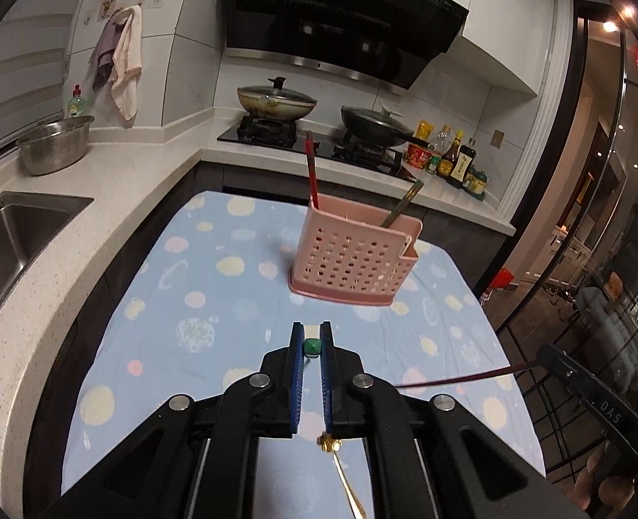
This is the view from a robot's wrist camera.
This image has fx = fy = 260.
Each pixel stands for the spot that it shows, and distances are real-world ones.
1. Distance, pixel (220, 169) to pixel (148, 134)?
roughly 0.275 meters
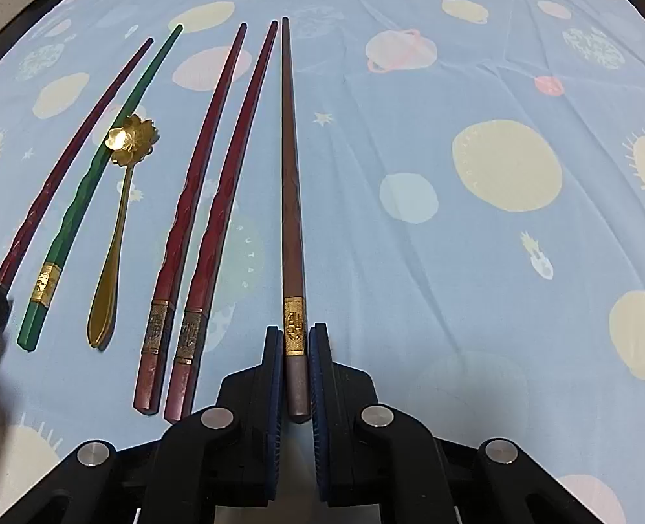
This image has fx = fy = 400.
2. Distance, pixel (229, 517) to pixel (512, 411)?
roughly 0.092 meters
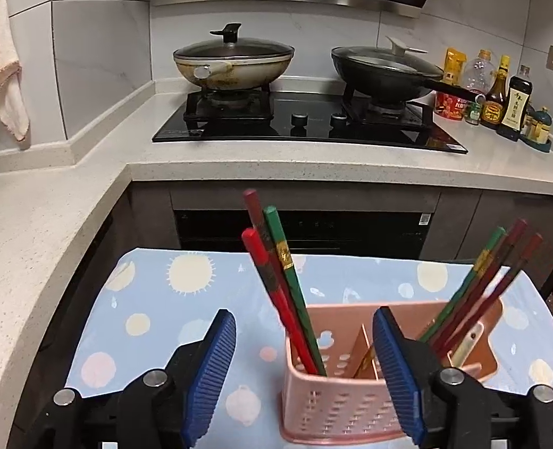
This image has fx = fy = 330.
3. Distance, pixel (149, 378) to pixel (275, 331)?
roughly 0.307 meters
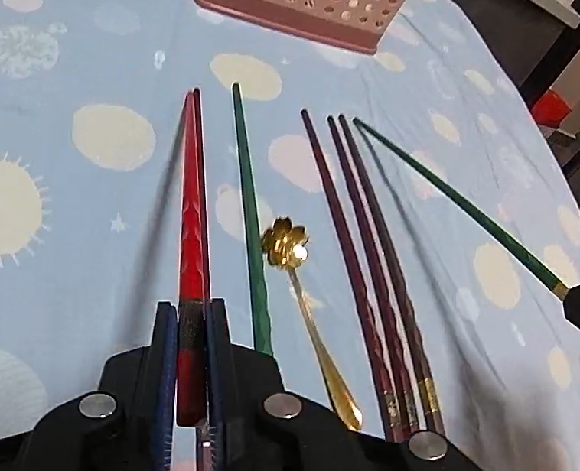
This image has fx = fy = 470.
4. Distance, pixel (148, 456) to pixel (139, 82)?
roughly 0.265 meters
